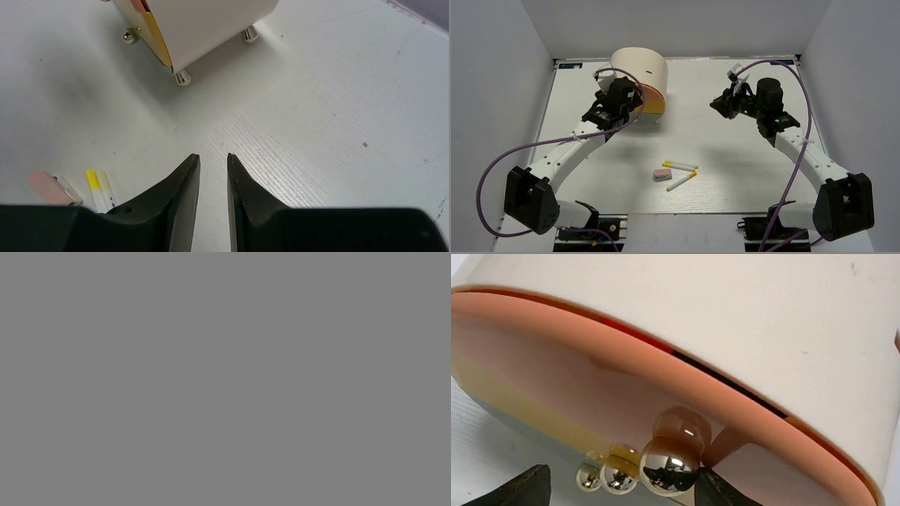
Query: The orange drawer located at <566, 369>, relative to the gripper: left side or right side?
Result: left
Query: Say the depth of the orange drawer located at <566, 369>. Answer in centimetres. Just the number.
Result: 11.9
